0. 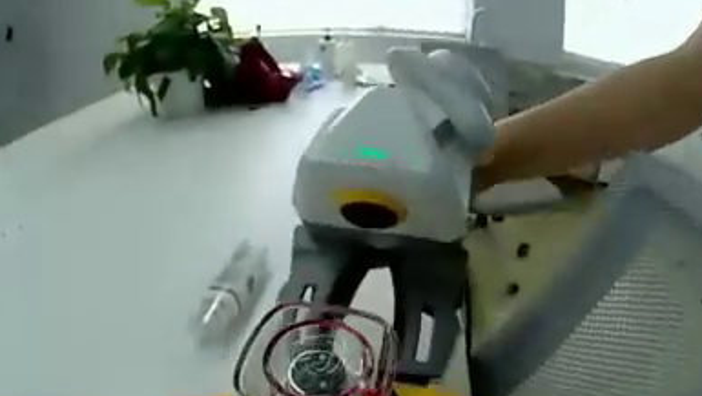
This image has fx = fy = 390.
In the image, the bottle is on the left.
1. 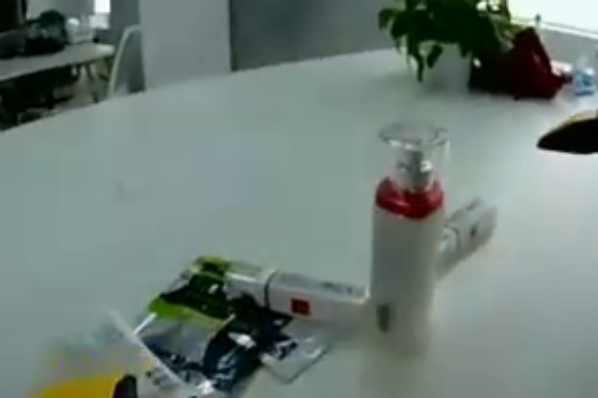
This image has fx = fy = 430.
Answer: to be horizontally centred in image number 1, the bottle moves left.
